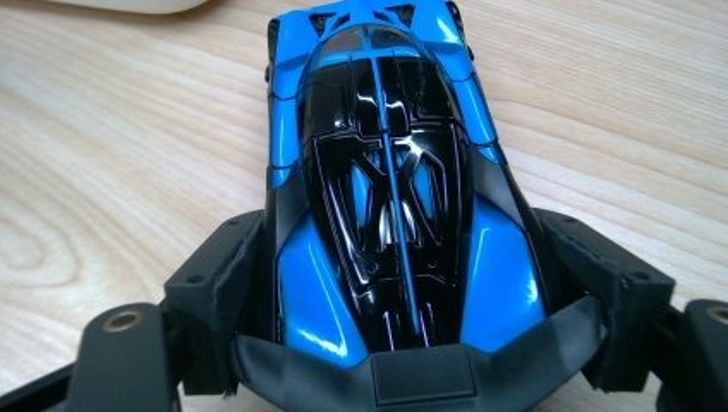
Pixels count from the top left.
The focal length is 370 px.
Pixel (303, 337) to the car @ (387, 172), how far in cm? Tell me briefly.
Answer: Somewhere around 3.5 centimeters.
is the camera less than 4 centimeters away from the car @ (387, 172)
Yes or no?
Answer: No
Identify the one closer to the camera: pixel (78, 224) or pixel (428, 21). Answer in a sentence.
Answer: Pixel (428, 21) is nearer the lens.
